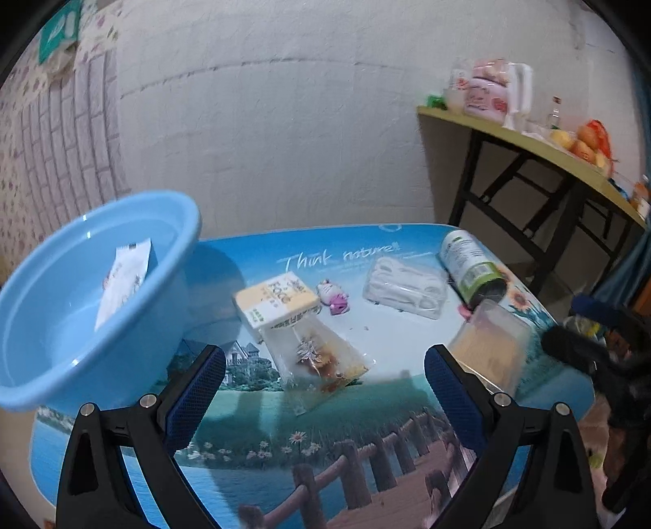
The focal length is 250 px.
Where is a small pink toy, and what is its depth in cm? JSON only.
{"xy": [333, 296], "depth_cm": 21.8}
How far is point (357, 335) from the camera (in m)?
0.204
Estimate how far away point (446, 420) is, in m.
0.141
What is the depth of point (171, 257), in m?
0.116
